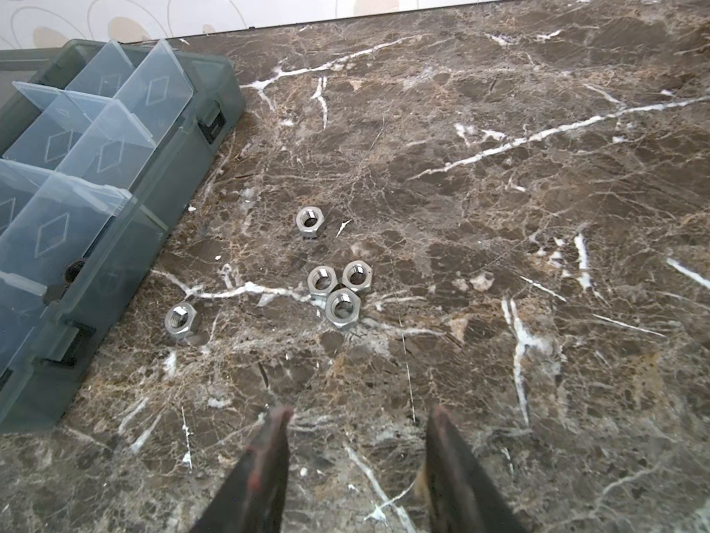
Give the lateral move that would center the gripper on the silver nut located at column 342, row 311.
Left by 1.1 cm
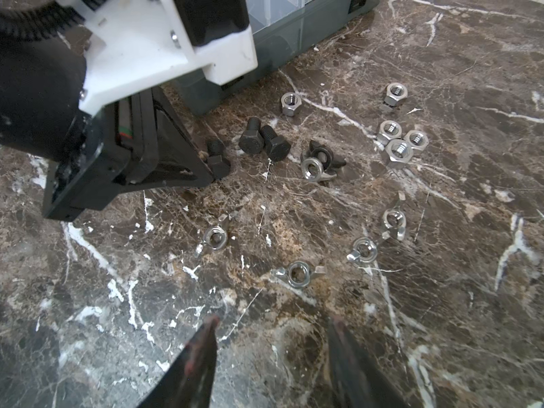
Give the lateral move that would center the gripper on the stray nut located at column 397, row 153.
Right by 12.1 cm
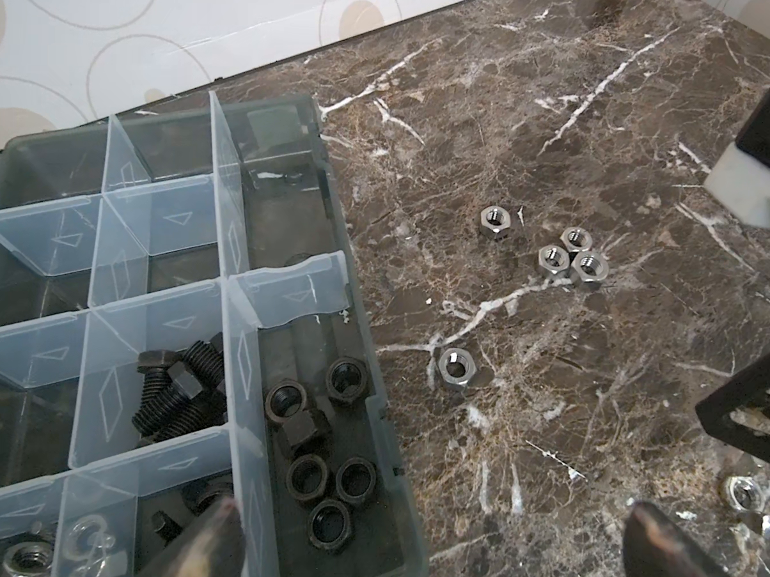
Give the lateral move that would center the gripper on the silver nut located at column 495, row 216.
Right by 4.7 cm
